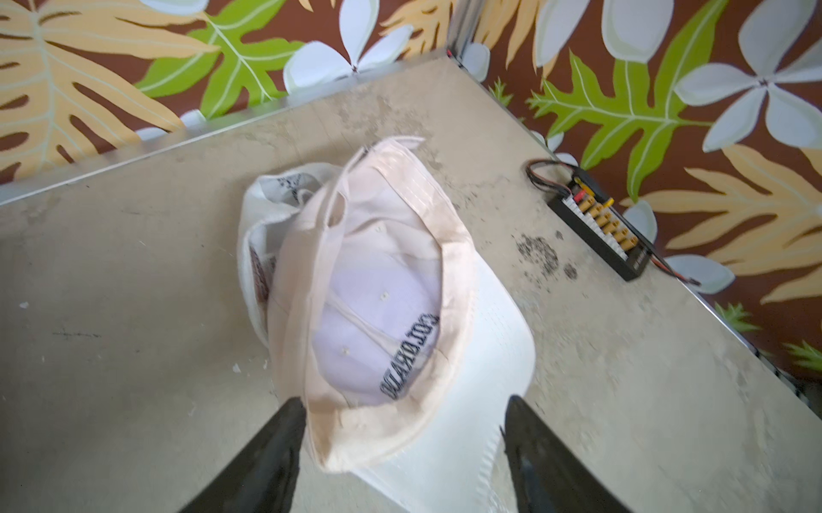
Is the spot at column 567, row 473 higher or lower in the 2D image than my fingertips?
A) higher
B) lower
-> B) lower
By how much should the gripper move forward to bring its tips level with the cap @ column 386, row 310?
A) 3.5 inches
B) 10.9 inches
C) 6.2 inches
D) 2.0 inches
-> C) 6.2 inches
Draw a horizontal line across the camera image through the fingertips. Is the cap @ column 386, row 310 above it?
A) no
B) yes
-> B) yes
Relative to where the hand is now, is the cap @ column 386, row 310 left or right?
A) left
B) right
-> A) left
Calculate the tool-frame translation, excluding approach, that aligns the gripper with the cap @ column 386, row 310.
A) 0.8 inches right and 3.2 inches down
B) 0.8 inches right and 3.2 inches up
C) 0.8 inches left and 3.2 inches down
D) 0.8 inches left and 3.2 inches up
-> C) 0.8 inches left and 3.2 inches down
